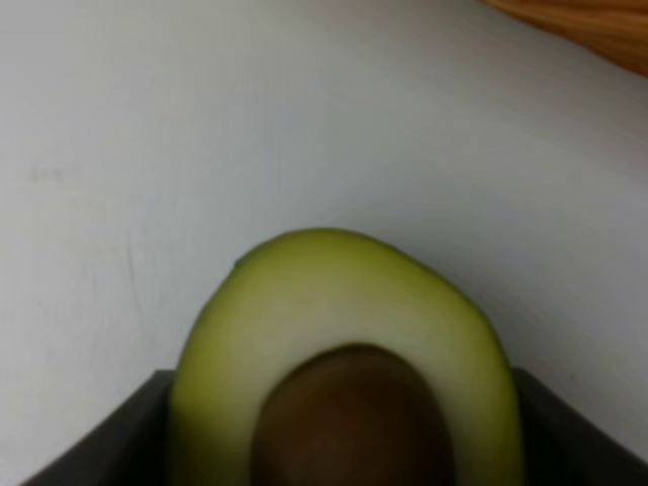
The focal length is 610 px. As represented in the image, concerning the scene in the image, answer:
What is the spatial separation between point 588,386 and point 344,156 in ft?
0.227

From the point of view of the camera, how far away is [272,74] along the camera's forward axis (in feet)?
0.467

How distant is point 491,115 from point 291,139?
46 millimetres

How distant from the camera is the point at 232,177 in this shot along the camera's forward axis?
141 millimetres

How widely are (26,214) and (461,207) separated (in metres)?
0.099

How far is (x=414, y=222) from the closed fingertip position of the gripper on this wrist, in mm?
44

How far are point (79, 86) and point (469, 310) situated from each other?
0.339ft

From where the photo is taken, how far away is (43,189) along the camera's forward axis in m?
0.142

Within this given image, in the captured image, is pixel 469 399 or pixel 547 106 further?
pixel 547 106

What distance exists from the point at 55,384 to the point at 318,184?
2.92 inches

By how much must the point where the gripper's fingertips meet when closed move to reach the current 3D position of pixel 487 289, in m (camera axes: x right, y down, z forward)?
(0.032, -0.021, 0.017)

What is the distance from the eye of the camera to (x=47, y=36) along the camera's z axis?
144 millimetres

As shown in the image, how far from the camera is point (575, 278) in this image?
13.7 centimetres

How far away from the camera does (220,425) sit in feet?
0.298

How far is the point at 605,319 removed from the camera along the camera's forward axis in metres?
0.136

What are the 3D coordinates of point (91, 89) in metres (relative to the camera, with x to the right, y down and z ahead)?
(-0.054, -0.037, 0.143)

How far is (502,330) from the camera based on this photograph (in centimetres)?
13.6

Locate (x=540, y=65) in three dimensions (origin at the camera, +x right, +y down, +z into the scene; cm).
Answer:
(5.0, -4.2, 14.1)

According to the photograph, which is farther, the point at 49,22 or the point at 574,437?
the point at 49,22

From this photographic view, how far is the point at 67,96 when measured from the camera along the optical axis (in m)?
0.143

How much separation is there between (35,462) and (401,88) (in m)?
0.104

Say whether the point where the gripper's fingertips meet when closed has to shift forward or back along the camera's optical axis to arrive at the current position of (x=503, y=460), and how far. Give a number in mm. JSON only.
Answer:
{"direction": "back", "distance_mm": 26}

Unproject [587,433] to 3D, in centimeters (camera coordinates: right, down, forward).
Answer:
(4.0, 2.8, 9.3)

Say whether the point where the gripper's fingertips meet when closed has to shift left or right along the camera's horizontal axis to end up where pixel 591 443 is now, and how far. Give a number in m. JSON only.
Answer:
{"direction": "right", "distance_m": 0.035}

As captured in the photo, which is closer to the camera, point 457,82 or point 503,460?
point 503,460
